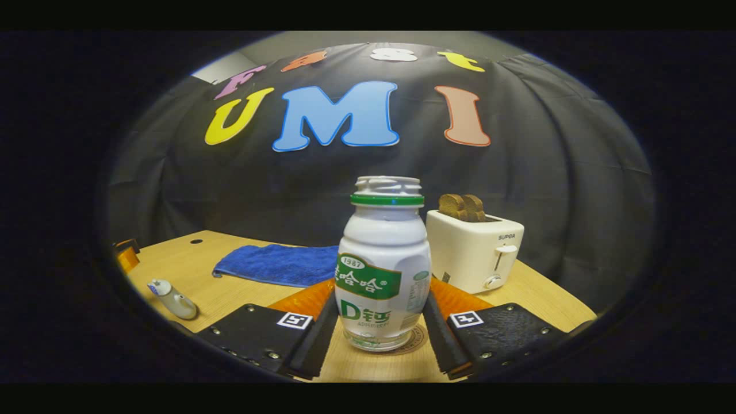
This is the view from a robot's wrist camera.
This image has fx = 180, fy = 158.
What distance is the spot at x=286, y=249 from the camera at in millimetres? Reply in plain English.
I'd say 406 mm.

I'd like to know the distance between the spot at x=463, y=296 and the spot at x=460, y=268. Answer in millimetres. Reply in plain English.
Around 185 mm.

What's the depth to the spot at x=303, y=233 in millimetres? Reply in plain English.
It's about 487 mm away.

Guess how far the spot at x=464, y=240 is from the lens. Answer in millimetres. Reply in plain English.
Its depth is about 250 mm.

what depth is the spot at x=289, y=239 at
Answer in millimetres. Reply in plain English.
It's 497 mm away.

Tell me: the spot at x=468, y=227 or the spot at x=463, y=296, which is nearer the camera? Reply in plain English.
That's the spot at x=463, y=296.

